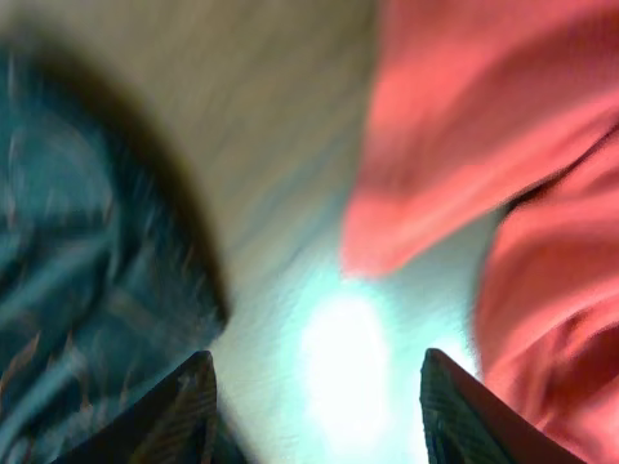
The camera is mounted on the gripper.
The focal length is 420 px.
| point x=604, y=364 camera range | 0.151 m |
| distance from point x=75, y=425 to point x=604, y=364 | 0.285 m |
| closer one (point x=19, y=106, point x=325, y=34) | point x=325, y=34 |
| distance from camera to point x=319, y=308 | 0.197 m |
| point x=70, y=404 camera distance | 0.255 m |
